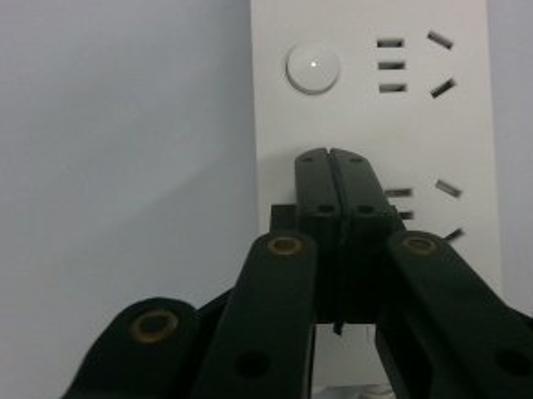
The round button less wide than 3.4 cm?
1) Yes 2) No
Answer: 1)
